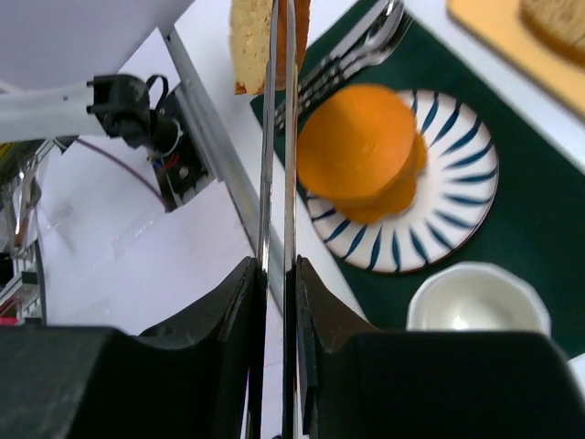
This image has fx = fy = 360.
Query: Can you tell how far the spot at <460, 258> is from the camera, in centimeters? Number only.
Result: 33.8
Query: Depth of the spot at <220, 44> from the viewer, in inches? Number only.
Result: 24.7
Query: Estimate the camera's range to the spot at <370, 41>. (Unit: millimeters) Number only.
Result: 440
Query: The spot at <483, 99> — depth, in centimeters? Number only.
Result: 35.3
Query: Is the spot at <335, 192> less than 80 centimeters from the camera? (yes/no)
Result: yes
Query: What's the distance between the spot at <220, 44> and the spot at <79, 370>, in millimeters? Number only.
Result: 691
